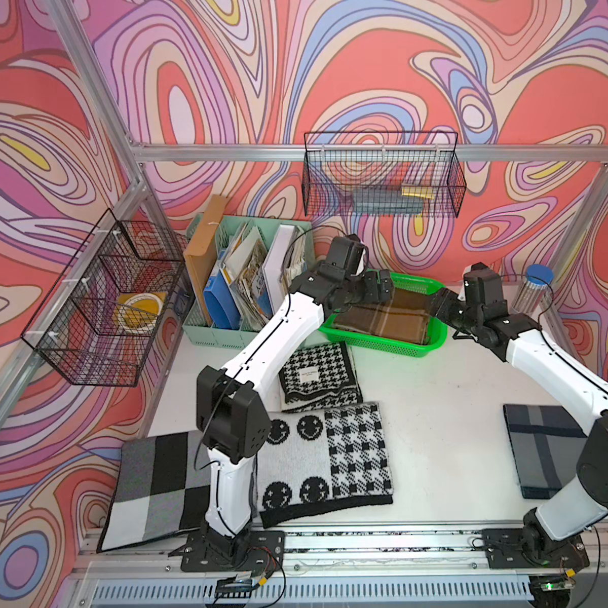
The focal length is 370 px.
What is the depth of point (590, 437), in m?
0.47
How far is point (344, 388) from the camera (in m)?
0.92
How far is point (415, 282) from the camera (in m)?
1.12
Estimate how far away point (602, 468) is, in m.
0.46
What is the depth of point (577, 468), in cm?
50.1
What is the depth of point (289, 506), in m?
0.77
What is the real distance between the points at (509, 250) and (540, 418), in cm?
53.4
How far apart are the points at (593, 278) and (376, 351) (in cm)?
63.4
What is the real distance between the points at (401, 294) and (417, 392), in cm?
30.7
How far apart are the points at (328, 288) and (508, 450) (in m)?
0.62
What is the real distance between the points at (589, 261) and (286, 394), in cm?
91.3
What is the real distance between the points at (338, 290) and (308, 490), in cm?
44.3
